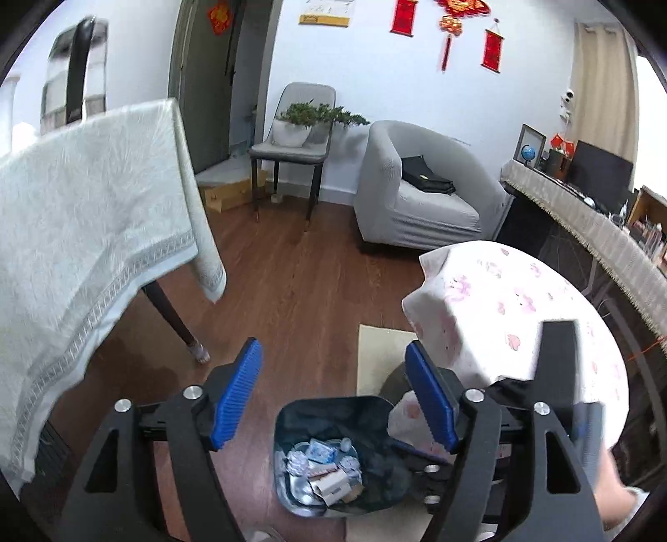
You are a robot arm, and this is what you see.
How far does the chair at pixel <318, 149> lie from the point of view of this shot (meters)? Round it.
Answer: 1.29 m.
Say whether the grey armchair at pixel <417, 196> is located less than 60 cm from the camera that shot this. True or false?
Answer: False.
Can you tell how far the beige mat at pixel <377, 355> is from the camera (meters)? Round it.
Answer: 0.85 m.
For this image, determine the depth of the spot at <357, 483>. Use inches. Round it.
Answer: 19 in.
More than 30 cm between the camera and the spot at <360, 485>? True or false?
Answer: True.
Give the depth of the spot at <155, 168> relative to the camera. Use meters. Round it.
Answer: 0.30 m.
